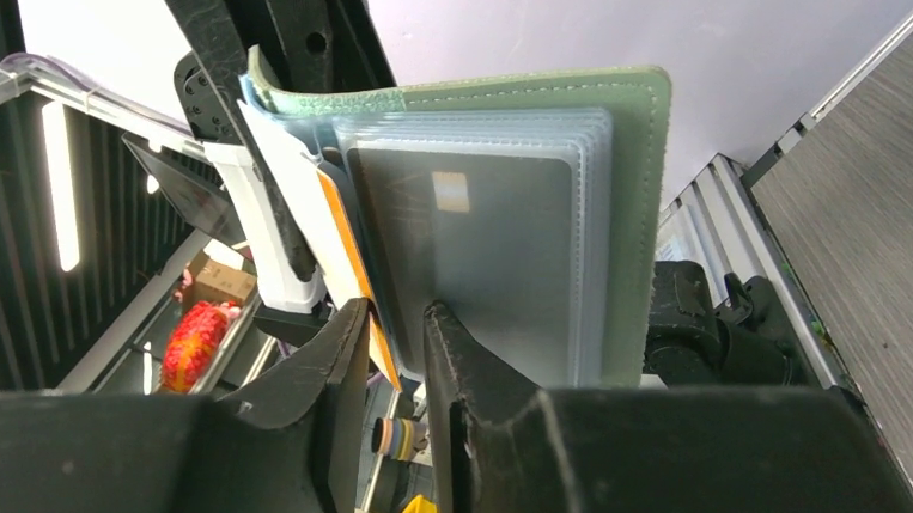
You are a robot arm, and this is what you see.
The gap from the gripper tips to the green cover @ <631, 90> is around 8.4 cm.
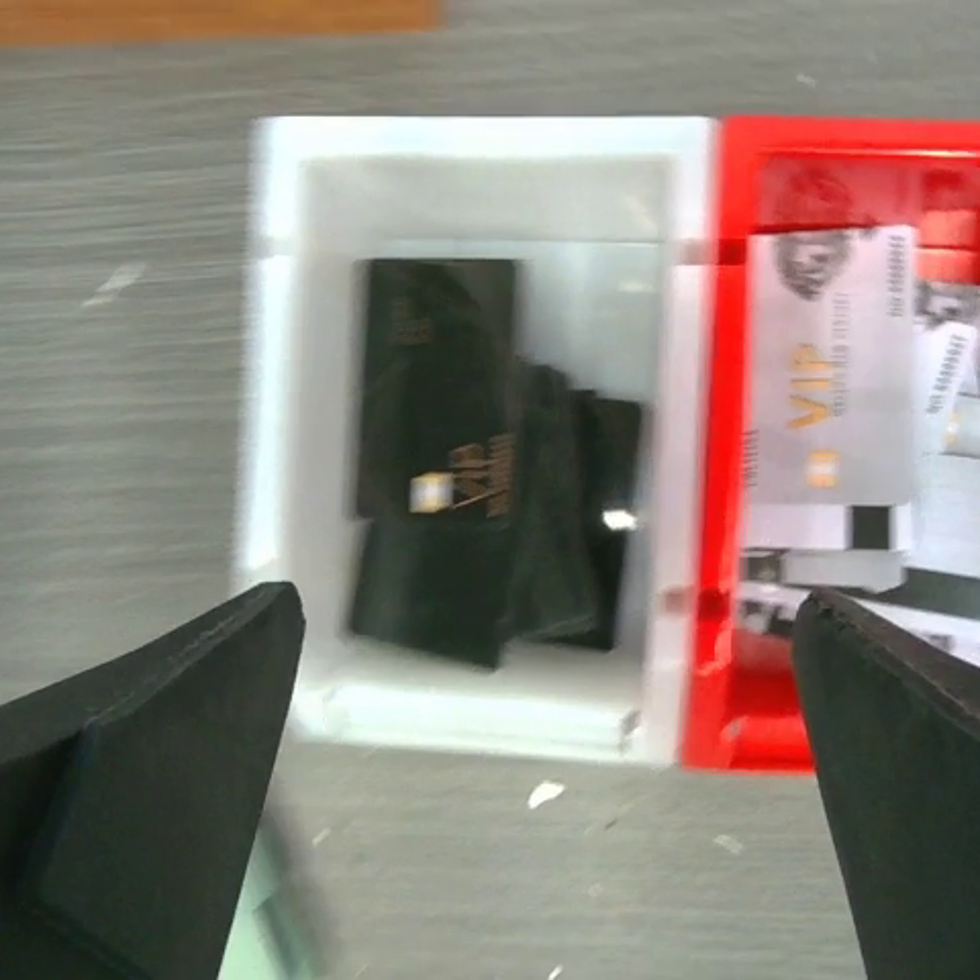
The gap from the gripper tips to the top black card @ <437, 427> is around 14.4 cm.
